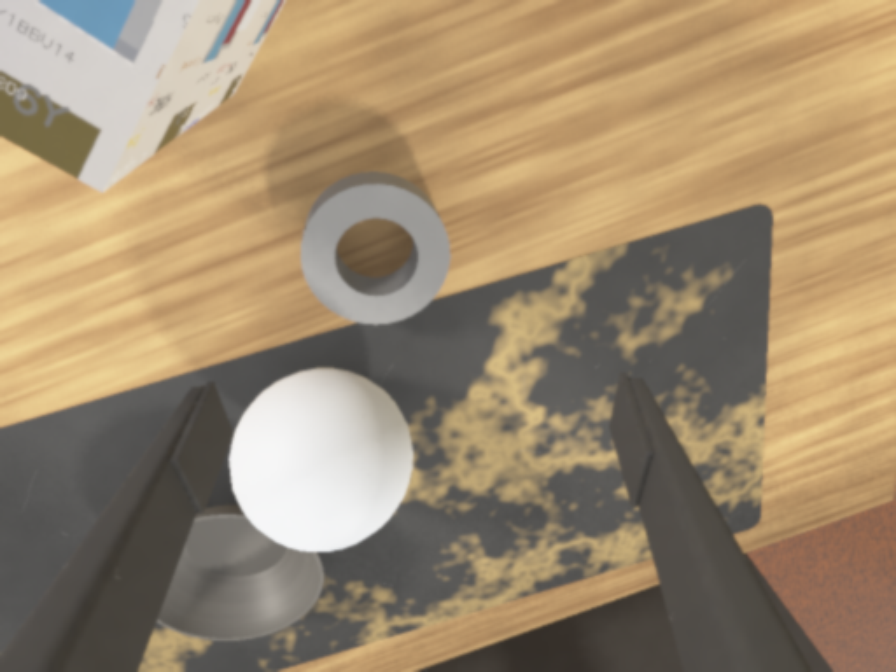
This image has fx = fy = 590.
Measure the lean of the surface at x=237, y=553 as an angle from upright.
about 90°
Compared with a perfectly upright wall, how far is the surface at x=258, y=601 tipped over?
about 40°
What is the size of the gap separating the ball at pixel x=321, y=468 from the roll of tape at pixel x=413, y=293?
about 22 mm
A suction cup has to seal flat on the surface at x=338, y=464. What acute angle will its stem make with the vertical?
about 36°
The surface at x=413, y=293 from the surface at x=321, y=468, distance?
about 76 mm
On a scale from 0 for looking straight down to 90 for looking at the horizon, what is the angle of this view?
about 30°
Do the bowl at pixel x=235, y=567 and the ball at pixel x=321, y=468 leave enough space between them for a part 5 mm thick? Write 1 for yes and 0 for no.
1
